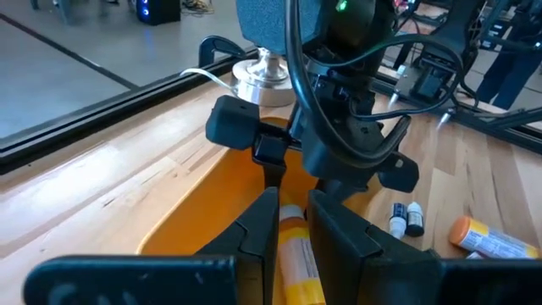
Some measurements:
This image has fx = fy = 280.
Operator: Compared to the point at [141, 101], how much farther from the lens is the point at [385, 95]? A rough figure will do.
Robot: 0.20m
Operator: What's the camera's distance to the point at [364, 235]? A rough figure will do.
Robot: 0.07m
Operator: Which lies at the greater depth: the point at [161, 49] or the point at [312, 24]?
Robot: The point at [161, 49]
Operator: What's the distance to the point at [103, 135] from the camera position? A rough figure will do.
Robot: 0.36m
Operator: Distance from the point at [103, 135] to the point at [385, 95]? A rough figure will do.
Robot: 0.55m
